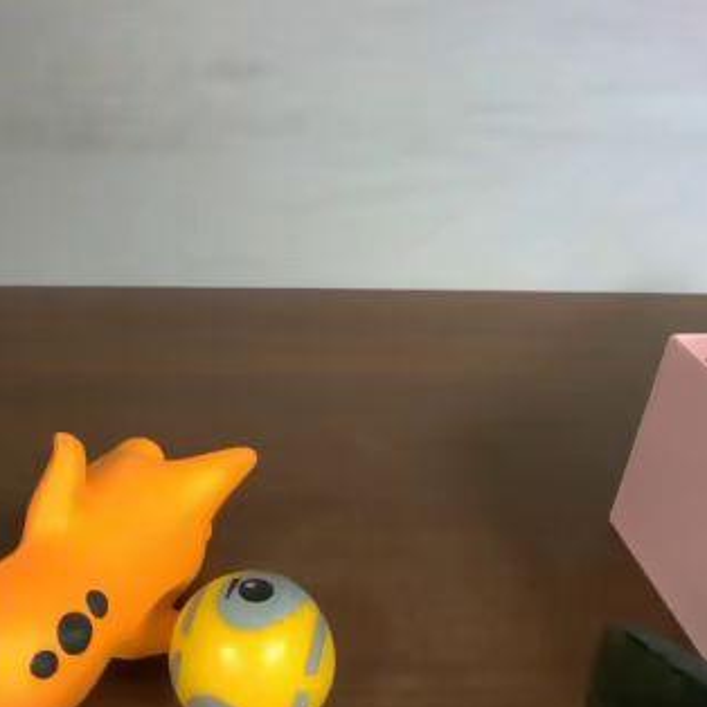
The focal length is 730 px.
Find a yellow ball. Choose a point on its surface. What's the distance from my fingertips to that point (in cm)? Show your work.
Where the fingertips would meet: pixel (244, 665), depth: about 9.5 cm
Yellow ball: pixel (251, 654), depth: about 23.4 cm
Ahead = object depth - fingertip depth = 23.4 - 9.5 = 13.9 cm
Right of the fingertips: about 0.1 cm
Down from the fingertips: about 4.5 cm
Distance = sqrt(ahead^2 + right^2 + down^2) = sqrt(13.9^2 + 0.1^2 + 4.5^2) = 14.6 cm
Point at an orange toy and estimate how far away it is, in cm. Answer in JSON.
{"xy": [64, 609], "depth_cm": 24.9}
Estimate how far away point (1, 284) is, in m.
0.626
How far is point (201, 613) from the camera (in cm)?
24.5
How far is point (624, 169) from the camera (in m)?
0.557
